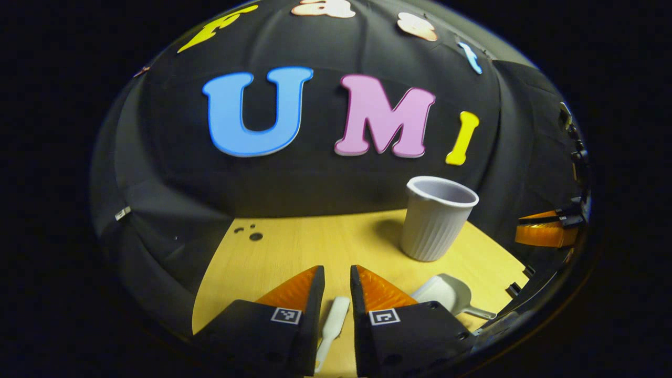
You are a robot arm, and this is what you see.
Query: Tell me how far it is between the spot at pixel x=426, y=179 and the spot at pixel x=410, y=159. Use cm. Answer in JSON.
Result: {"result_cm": 8.6}
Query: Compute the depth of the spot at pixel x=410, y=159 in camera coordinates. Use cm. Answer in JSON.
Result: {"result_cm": 48.2}
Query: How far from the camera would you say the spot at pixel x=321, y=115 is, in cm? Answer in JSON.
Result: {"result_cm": 36.7}
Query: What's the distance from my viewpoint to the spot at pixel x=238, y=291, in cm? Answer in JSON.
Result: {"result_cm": 29.3}
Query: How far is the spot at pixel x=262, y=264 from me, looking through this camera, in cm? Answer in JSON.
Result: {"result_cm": 39.8}
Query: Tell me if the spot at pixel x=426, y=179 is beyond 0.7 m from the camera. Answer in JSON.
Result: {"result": false}
